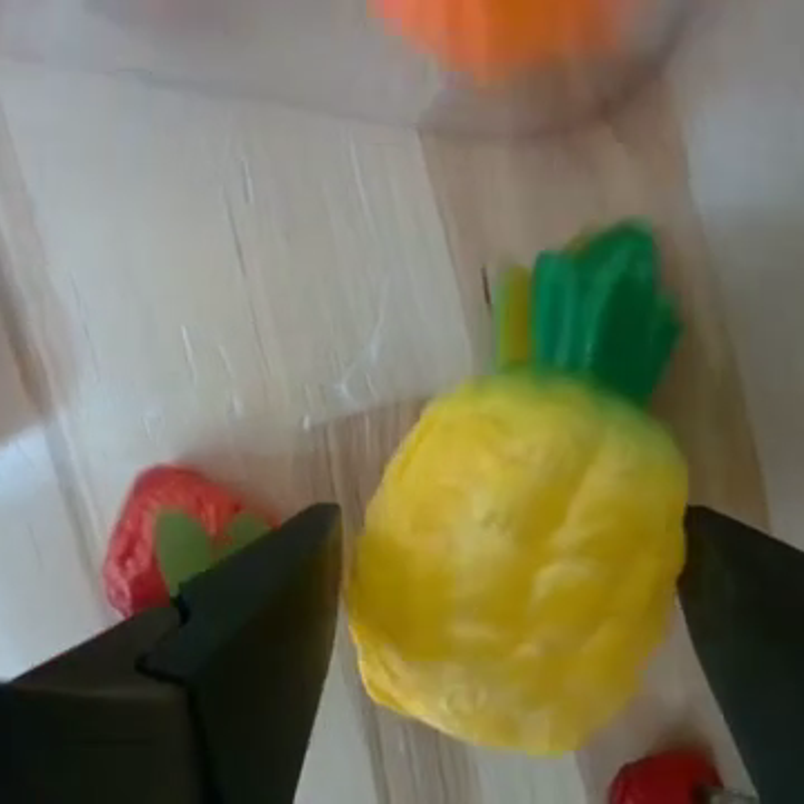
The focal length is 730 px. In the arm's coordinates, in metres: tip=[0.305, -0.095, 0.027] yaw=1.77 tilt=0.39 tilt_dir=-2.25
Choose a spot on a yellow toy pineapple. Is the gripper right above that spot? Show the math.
Yellow toy pineapple: at (519, 559)
Where the gripper would land: (510, 535)
Offset right in the picture ≈ 0.004 m
Offset up in the picture ≈ 0.000 m
Picture right, in the arm's axes = (cos(yaw), sin(yaw)) = (cos(1.77), sin(1.77)) = (-0.198, 0.980)
Picture up, in the arm's axes = (-sin(yaw), cos(yaw)) = (-0.980, -0.198)
Move = offset right · picture right + offset up · picture up = 0.004 · (-0.198, 0.980) + 0.000 · (-0.980, -0.198) = (-0.001, 0.004) m
Goal = tip + move = (0.305, -0.095) + (-0.001, 0.004) = (0.304, -0.091) m
Distance to move = √((-0.001)² + 0.004²) = 0.004 m
Lined up (within 0.02 m)? 0.004 < 0.02, so yes
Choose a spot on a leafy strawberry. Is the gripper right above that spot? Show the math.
Leafy strawberry: at (186, 523)
Where the gripper would land: (510, 535)
Offset right in the picture ≈ -0.056 m
Offset up in the picture ≈ -0.001 m
Picture right, in the arm's axes = (cos(yaw), sin(yaw)) = (cos(1.77), sin(1.77)) = (-0.198, 0.980)
Picture up, in the arm's axes = (-sin(yaw), cos(yaw)) = (-0.980, -0.198)
Move = offset right · picture right + offset up · picture up = -0.056 · (-0.198, 0.980) + (-0.001) · (-0.980, -0.198) = (0.012, -0.055) m
Goal = tip + move = (0.305, -0.095) + (0.012, -0.055) = (0.317, -0.150) m
Distance to move = √(0.012² + (-0.055)²) = 0.056 m
Lined up (within 0.02 m)? 0.056 ≥ 0.02, so no
